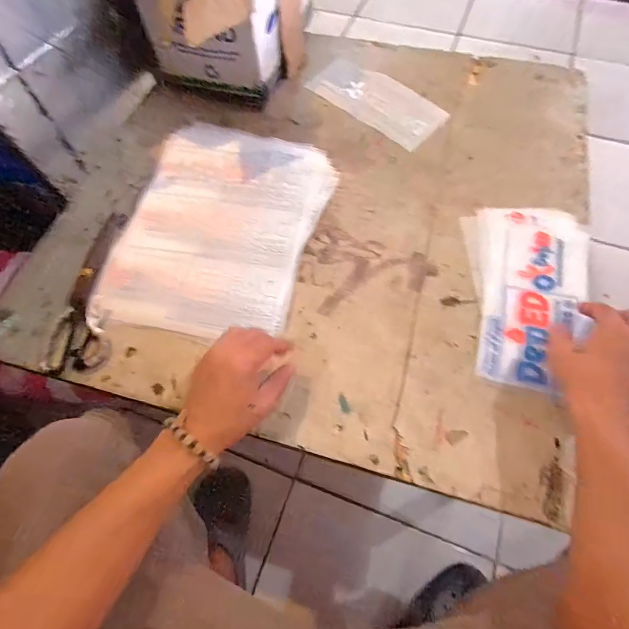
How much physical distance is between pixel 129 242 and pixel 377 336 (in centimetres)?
36.8

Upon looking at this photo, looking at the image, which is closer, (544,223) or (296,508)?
(544,223)

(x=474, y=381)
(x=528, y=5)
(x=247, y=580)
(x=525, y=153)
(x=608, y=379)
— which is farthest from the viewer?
(x=528, y=5)

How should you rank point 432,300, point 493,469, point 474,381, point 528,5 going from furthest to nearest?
point 528,5
point 432,300
point 474,381
point 493,469

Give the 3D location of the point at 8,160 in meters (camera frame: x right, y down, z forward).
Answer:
(-0.861, -0.434, 1.054)

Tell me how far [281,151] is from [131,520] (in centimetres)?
54.7

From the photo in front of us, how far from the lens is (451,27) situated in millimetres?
1372

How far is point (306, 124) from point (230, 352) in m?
0.469

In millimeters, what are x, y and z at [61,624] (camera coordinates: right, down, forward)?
(-187, 229, 276)

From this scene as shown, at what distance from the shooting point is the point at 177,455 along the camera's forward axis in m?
0.334

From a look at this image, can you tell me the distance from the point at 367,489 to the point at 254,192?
0.609 m

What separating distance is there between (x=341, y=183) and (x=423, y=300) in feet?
0.772

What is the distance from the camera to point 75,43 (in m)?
0.589

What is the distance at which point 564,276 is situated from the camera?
49.0 centimetres

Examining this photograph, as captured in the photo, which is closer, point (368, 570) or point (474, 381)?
point (474, 381)

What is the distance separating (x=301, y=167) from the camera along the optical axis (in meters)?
0.609

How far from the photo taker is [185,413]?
0.356 meters

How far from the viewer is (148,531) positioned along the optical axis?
318 millimetres

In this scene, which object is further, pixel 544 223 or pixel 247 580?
pixel 247 580

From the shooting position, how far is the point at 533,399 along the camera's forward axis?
16.77 inches

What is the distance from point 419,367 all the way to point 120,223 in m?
0.470

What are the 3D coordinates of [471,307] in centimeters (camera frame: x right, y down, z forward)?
(20.6, -0.9, 48.9)

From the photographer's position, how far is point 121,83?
0.678 metres
